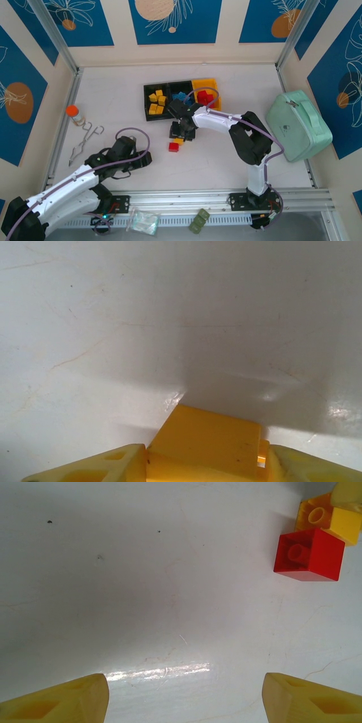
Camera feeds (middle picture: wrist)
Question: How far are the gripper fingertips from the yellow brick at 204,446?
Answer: 5 millimetres.

